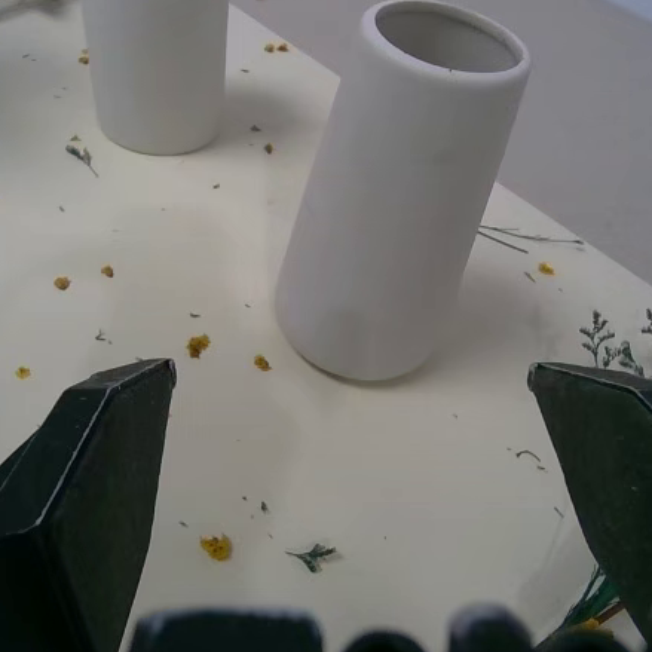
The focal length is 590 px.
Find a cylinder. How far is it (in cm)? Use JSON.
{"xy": [404, 204], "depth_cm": 19.5}
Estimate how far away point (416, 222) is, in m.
0.20
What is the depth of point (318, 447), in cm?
23.6
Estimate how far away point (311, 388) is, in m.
0.25
